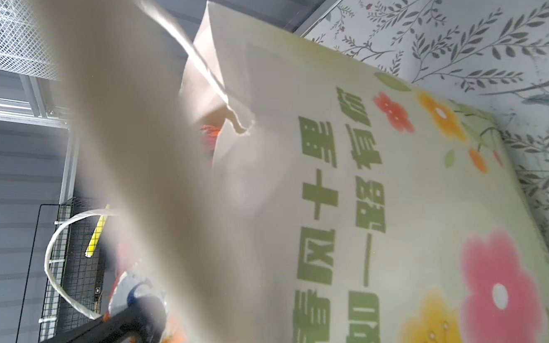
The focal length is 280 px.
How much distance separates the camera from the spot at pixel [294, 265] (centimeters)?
It's roughly 10.2 cm from the lens.
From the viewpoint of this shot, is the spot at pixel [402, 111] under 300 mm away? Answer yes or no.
Yes.
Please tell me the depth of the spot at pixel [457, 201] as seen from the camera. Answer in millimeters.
The depth is 166 mm.
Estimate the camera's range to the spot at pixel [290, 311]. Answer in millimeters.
Its depth is about 99 mm.
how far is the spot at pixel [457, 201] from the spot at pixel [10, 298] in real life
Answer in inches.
Roughly 34.5 in in a straight line.
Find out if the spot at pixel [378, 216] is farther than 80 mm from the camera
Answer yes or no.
Yes.
